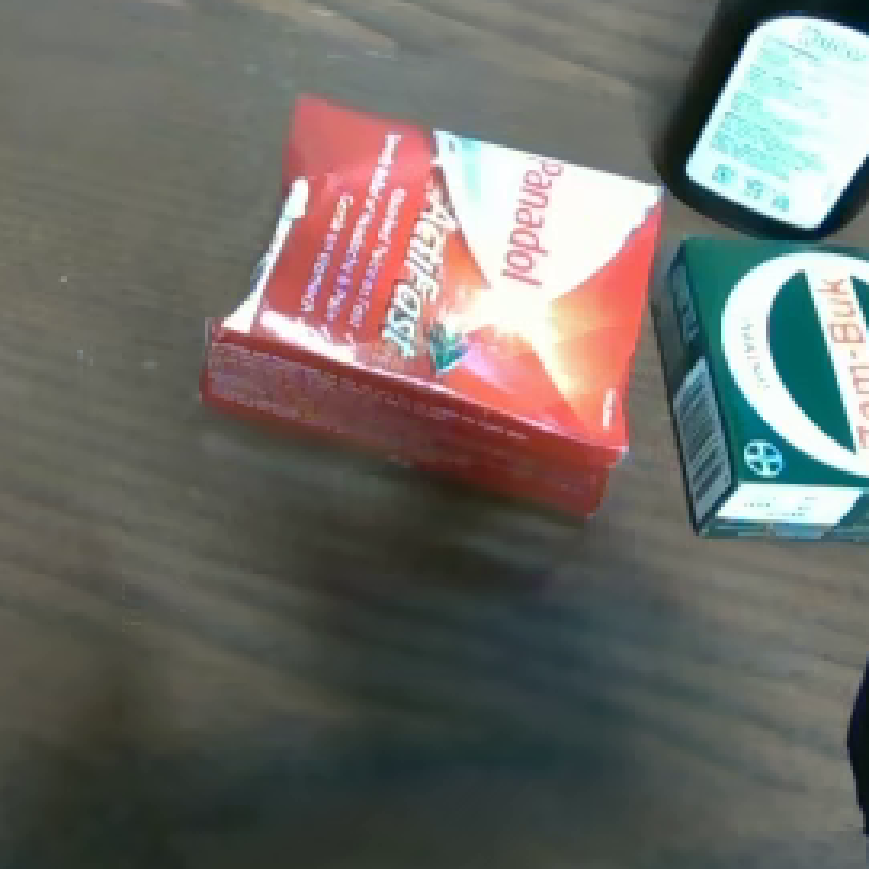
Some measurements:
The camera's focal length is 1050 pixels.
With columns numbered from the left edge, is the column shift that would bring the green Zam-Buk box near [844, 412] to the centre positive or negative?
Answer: negative
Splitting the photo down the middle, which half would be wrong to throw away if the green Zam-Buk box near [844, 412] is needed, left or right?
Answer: right
